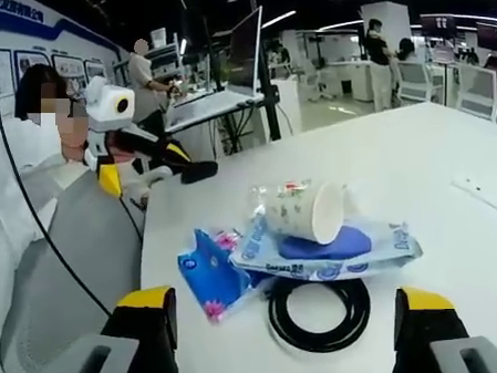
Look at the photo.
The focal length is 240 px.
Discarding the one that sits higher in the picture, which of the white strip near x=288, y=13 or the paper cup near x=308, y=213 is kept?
The paper cup.
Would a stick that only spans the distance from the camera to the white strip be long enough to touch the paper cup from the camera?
Yes.
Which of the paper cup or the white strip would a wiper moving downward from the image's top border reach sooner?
The white strip.
